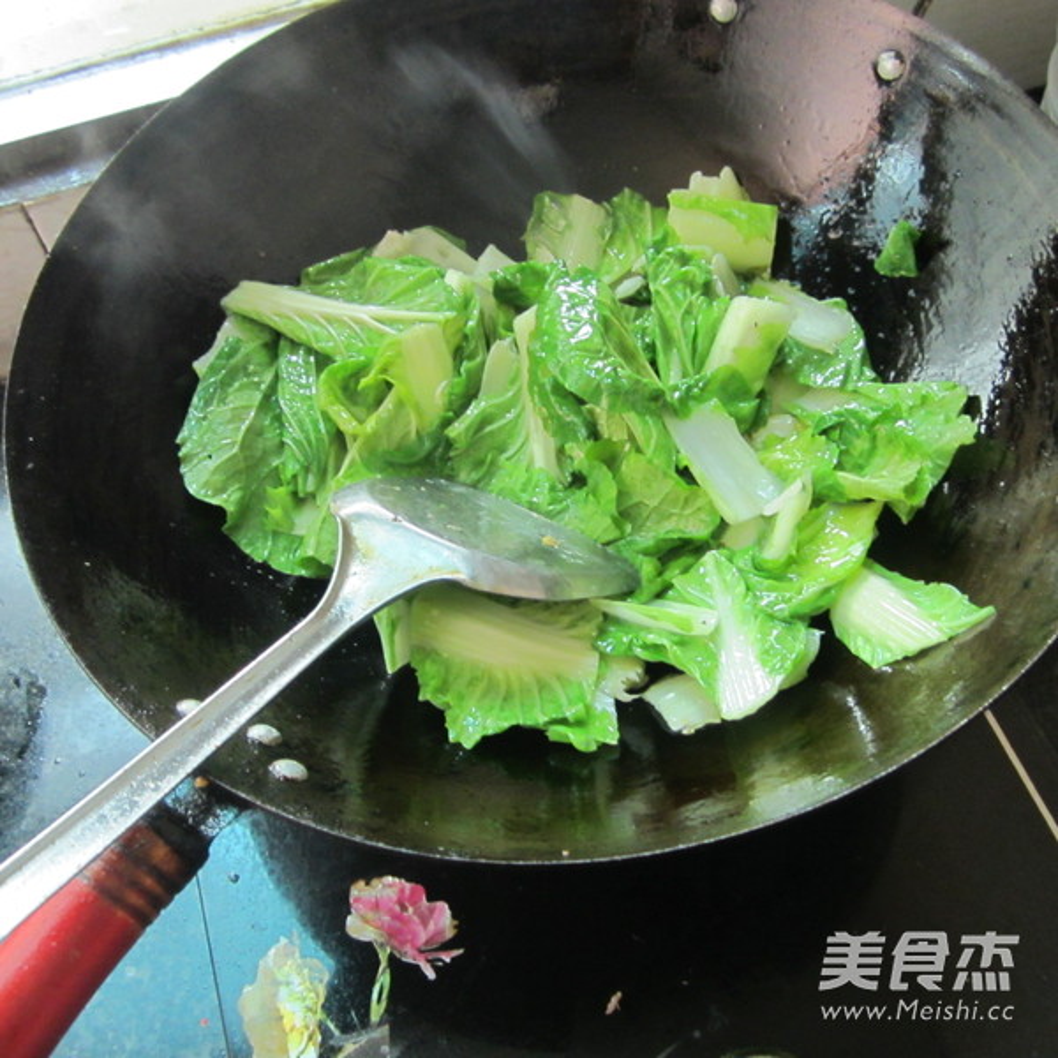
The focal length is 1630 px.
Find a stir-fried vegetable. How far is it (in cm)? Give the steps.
Location: (589, 445)
Endpoints: (201, 367), (984, 607)
Span in the image = √((984 − 201)² + (607 − 367)²) = 819 px
True span ≈ 24.0 cm
Depth = focal length × true span / span in the image = 1630 × 24.0 / 819 = 47.8 cm
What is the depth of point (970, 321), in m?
0.481
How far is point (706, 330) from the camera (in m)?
0.486
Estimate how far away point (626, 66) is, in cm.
51.4
